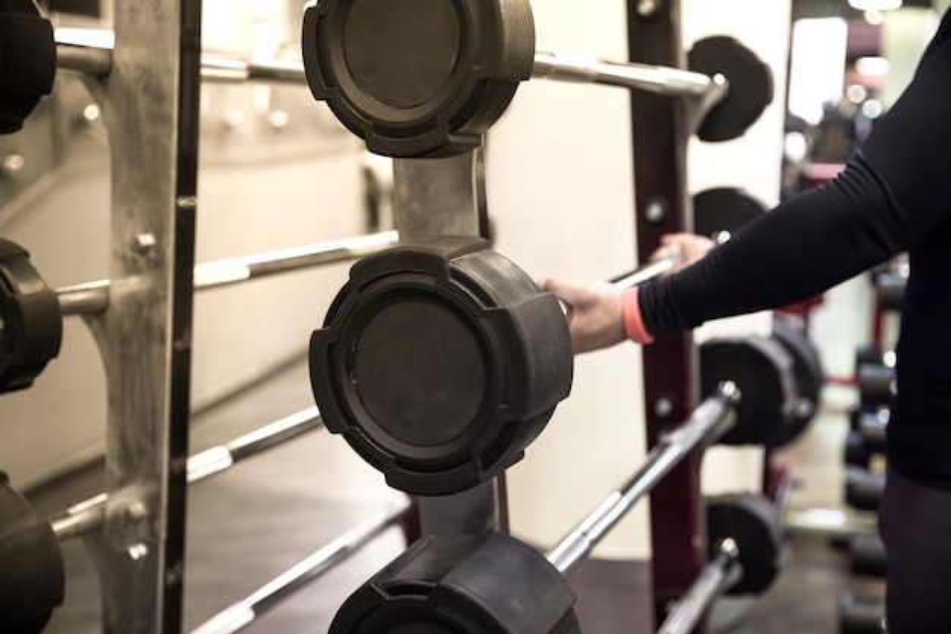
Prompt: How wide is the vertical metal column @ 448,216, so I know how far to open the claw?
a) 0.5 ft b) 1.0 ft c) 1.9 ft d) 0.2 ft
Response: d) 0.2 ft

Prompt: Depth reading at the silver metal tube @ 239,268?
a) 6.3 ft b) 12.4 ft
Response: a) 6.3 ft

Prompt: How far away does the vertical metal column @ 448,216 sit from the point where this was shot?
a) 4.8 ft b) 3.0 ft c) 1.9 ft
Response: a) 4.8 ft

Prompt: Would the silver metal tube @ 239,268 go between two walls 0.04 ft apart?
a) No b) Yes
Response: a) No

